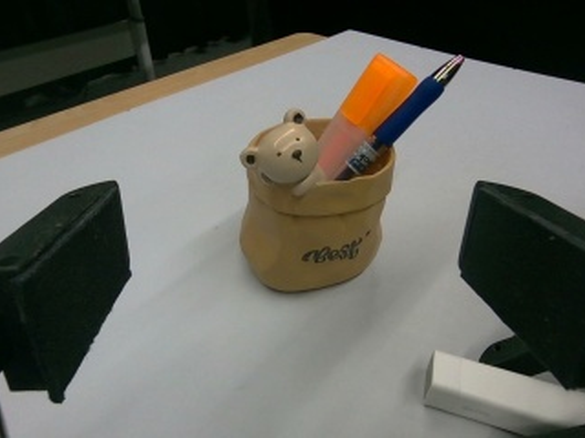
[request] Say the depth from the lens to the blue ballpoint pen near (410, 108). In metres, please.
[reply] ~0.203m
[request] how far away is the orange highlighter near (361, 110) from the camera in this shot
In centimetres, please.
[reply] ~21.2cm
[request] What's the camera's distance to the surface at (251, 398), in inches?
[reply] ~7.4in
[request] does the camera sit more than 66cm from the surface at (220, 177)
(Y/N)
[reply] N
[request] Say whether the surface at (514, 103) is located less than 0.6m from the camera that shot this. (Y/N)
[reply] Y
